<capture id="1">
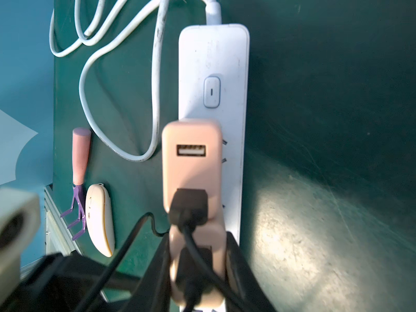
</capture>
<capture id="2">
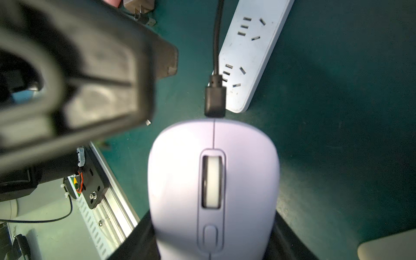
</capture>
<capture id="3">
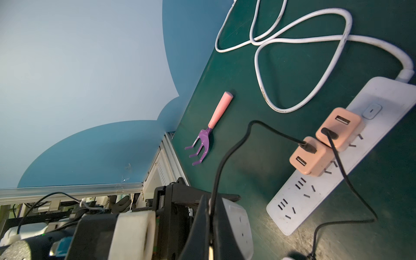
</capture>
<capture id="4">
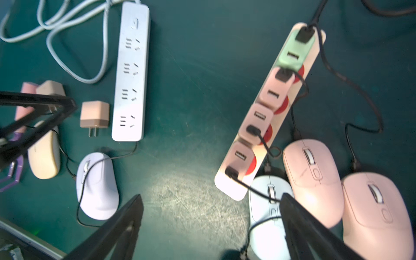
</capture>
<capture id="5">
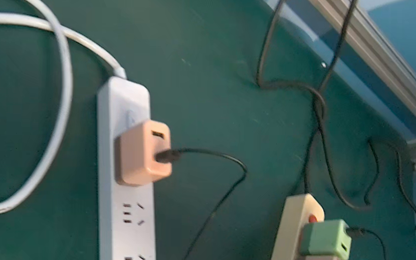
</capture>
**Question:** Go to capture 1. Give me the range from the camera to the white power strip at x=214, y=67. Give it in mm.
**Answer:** 98 mm or so.

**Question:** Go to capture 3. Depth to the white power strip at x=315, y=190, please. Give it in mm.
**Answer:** 198 mm from the camera.

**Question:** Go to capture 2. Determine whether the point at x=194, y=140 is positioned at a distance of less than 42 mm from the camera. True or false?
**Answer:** false

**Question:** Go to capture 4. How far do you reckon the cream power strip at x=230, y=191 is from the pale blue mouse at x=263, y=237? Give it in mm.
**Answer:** That's roughly 65 mm.

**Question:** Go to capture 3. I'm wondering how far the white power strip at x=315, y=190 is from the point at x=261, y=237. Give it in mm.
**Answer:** ~135 mm

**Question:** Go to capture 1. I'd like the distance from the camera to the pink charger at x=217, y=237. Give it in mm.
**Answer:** I'd say 73 mm.

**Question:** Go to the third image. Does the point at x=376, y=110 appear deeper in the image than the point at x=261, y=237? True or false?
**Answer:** false

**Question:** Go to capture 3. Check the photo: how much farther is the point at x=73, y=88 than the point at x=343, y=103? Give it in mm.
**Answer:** Something like 203 mm.

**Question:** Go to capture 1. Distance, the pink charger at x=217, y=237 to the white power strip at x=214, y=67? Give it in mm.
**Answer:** They're about 82 mm apart.

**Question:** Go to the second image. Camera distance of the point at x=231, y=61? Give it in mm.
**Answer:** 140 mm from the camera.

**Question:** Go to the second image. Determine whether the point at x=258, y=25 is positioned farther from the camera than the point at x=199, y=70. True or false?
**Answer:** false

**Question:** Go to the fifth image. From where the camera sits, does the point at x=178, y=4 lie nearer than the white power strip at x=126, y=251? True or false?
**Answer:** false

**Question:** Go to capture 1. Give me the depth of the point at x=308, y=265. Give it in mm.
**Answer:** Its depth is about 129 mm.

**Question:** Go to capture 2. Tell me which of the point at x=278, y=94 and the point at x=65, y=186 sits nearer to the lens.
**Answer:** The nearer one is the point at x=278, y=94.

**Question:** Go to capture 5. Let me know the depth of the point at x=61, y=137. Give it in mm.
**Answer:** It's about 268 mm away.

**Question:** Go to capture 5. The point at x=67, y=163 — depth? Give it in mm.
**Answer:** 266 mm or so.

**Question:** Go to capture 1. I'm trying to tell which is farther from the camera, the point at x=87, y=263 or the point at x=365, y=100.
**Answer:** That would be the point at x=87, y=263.

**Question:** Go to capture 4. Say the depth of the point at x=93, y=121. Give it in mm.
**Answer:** I'd say 267 mm.

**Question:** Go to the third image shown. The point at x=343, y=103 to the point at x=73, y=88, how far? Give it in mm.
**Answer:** About 624 mm, straight-line.

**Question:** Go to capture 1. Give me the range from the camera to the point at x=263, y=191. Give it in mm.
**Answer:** About 137 mm from the camera.

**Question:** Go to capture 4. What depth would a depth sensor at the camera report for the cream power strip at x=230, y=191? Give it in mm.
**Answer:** It's roughly 205 mm from the lens.

